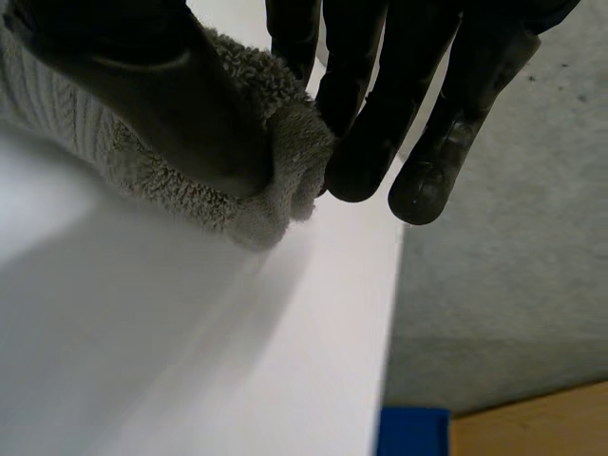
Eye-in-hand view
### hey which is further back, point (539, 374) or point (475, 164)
point (539, 374)

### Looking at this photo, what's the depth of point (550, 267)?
634 mm

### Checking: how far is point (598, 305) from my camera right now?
638 mm

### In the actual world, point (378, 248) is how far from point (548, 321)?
494 mm

